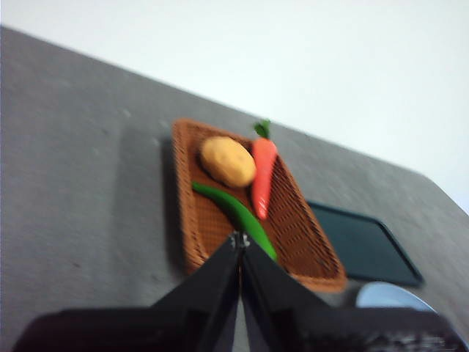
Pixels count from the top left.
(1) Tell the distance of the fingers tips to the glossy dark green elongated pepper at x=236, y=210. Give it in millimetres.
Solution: 302
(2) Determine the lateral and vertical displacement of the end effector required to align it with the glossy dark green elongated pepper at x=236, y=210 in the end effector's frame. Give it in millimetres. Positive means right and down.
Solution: [-5, 123]
